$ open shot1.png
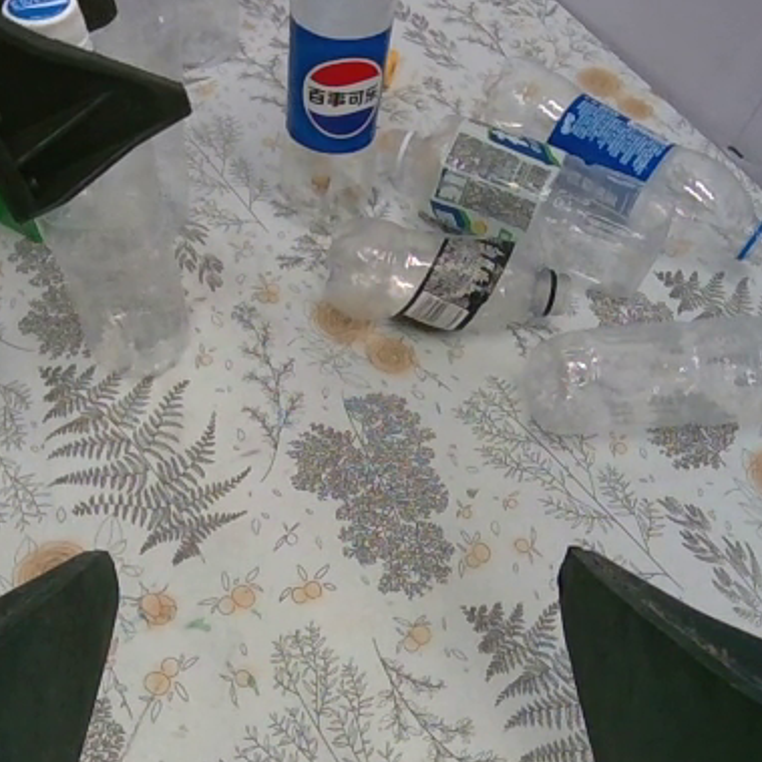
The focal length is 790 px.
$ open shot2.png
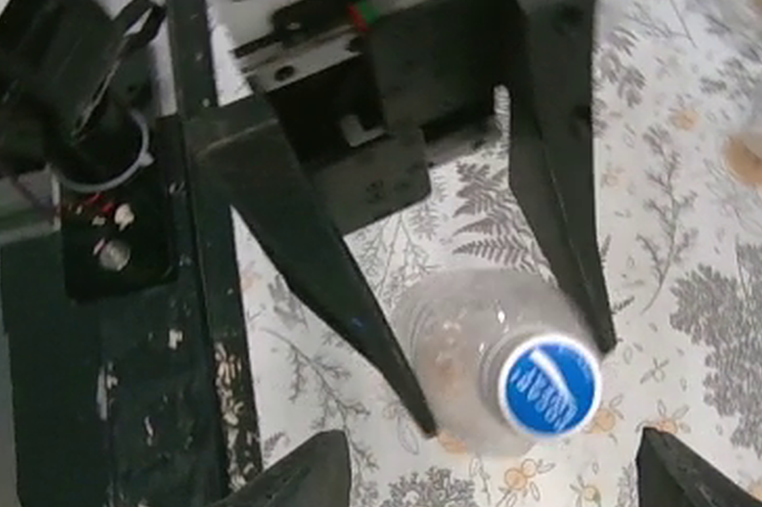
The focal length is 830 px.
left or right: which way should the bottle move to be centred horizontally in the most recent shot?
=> Left
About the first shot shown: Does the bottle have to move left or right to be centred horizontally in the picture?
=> Left
